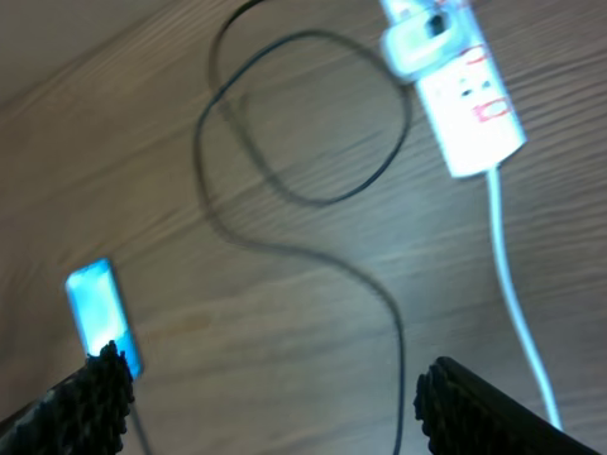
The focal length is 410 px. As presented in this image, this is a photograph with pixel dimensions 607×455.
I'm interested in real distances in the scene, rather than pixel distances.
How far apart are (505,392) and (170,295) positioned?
38.0cm

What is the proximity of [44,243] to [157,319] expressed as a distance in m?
0.22

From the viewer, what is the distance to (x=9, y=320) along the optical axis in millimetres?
599

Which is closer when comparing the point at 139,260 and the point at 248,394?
the point at 248,394

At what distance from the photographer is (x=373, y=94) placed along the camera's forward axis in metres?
0.43

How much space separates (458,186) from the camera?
0.40 metres

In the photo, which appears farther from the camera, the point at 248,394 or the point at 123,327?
the point at 123,327

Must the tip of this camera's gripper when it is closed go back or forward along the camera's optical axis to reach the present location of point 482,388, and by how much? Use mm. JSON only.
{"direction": "back", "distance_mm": 17}

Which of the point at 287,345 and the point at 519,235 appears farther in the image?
the point at 287,345

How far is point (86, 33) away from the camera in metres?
0.52

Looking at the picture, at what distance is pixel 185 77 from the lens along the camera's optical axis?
503mm

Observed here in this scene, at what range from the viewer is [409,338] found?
0.41 metres

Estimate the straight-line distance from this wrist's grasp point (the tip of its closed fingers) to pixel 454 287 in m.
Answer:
0.34

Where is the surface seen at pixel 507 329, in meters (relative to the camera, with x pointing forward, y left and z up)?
(0.387, -0.189, -0.094)

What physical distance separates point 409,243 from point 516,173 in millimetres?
116

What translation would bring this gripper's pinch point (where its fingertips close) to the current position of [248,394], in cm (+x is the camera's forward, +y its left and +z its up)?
(37.6, 5.9, -15.9)

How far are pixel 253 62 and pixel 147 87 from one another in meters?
0.15

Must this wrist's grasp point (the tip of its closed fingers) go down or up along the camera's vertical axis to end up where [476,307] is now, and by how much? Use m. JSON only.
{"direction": "down", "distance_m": 0.042}

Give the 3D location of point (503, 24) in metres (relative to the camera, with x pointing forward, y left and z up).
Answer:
(0.391, -0.189, 0.191)

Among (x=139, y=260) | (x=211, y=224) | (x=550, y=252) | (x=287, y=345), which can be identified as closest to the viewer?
(x=550, y=252)

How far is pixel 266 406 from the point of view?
0.46m

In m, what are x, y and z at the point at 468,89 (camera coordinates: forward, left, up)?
(0.376, -0.149, 0.126)

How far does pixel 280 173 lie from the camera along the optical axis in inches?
18.15

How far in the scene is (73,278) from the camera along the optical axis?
54.4 centimetres

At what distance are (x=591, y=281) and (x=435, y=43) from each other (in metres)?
0.25

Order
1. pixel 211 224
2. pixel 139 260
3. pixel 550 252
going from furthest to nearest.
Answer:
pixel 139 260
pixel 211 224
pixel 550 252

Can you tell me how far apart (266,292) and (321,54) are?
27.0 cm
